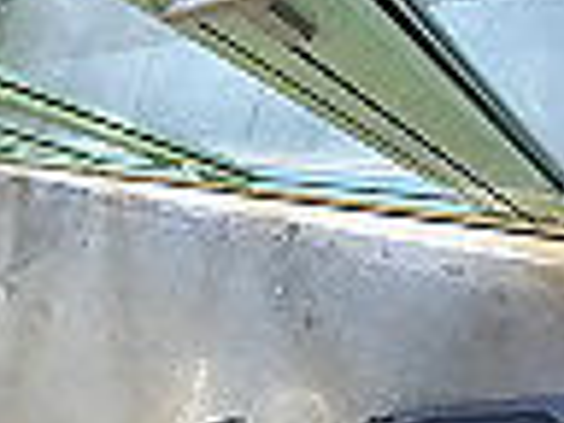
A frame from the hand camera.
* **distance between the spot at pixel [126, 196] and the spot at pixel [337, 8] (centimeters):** 193.0
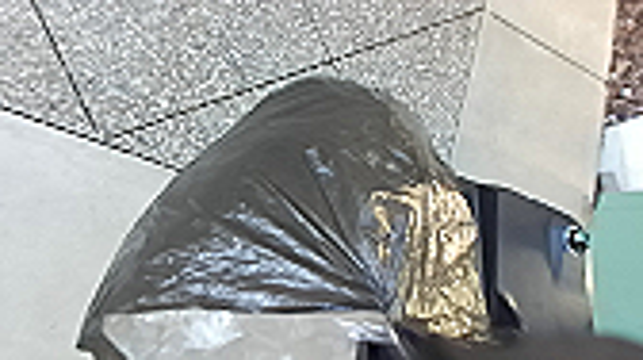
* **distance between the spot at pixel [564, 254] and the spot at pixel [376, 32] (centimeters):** 69.8
